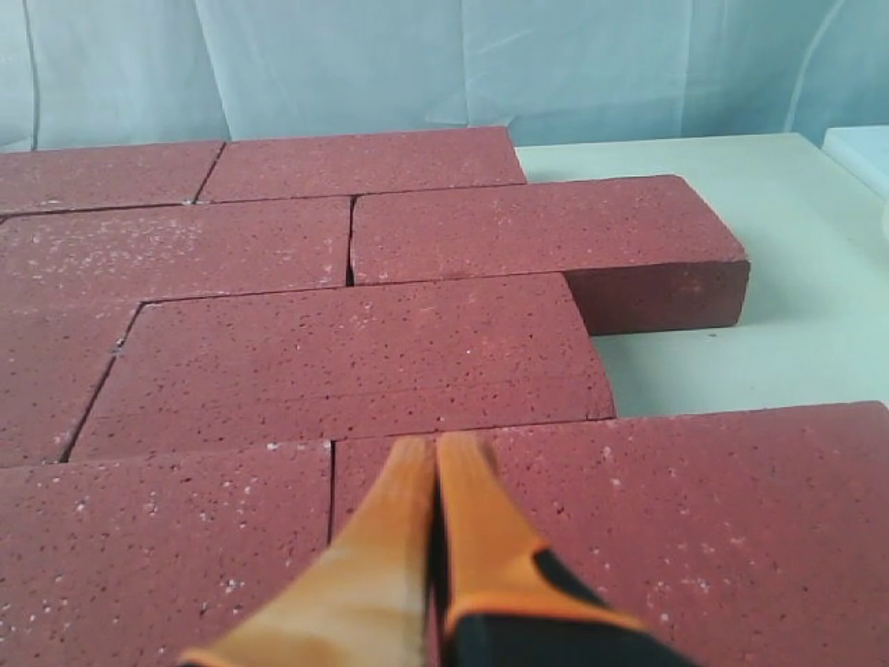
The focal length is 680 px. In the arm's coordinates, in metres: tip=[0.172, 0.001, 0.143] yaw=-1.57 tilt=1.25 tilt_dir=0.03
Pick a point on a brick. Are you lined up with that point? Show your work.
Brick: pixel (649, 260)
Where the gripper would land if lowered straight down: below the picture
Offset right in the picture ≈ 0.116 m
Offset up in the picture ≈ 0.254 m
Picture right, in the arm's axes = (cos(yaw), sin(yaw)) = (cos(-1.57), sin(-1.57)) = (0.001, -1.000)
Picture up, in the arm's axes = (-sin(yaw), cos(yaw)) = (1.000, 0.001)
Move = offset right × picture right + offset up × picture up = 0.116 × (0.001, -1.000) + 0.254 × (1.000, 0.001) = (0.254, -0.116) m
Target = tip + move = (0.172, 0.001) + (0.254, -0.116) = (0.426, -0.115) m
Distance to move = √(0.254² + (-0.116)²) = 0.279 m
Lined up (within 0.02 m)? 0.279 ≥ 0.02, so no
